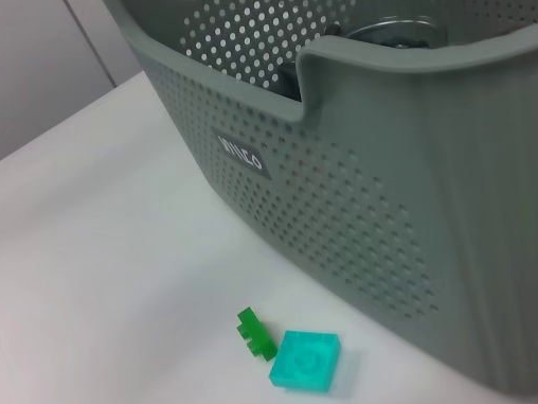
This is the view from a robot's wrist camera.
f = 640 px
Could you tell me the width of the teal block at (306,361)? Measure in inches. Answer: 1.3
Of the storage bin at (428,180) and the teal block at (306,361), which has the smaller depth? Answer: storage bin
